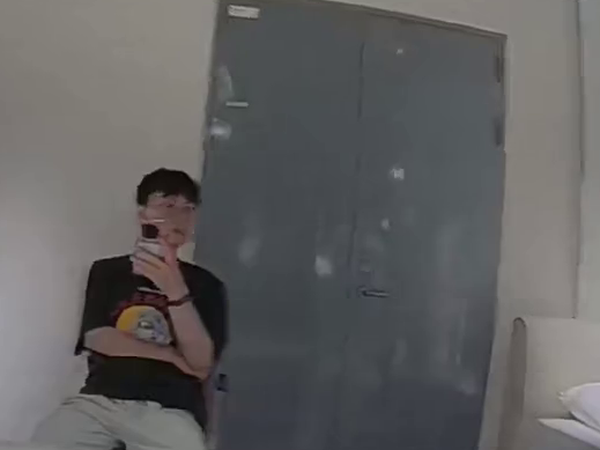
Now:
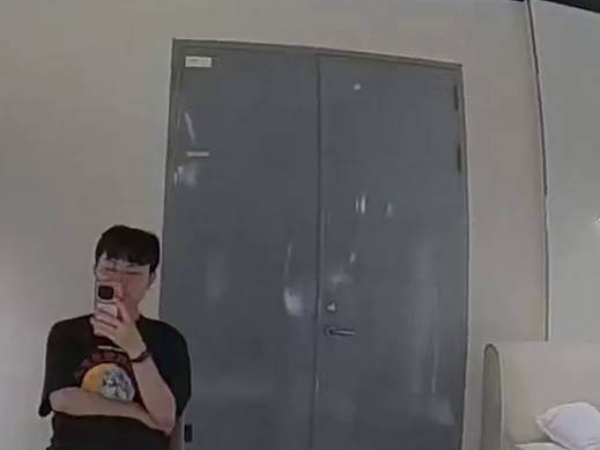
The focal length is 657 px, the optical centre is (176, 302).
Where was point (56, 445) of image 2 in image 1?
[90, 385]
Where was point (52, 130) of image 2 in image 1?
[91, 73]
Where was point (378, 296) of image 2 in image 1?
[411, 261]
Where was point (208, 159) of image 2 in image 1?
[247, 111]
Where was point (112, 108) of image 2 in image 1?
[154, 54]
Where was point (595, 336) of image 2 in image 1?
out of view
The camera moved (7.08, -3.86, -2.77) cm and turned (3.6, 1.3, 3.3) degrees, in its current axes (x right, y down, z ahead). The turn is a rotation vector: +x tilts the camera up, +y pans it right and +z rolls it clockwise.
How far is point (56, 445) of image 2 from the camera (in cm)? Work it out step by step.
Same point in image 1: (90, 385)
Lens distortion: small
Corrected for the turn = (90, 385) rotated by (-3.6, -1.3, -3.3) degrees = (80, 433)
Shift in x = 80 - 56 = 24 px
Pixels from centre = 80 - 176 = -96 px
Depth = (focal length * move right - pixels from centre * move ahead) / shift = (657 * 7.08 - (-96) * (-2.77)) / 24 = (4651.56 - 265.92) / 24 = 4385.64 / 24 = 182.7 cm
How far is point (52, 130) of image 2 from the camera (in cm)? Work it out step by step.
Same point in image 1: (91, 73)
Lens distortion: too large to triangulate
Depth ≈ 297.8 cm
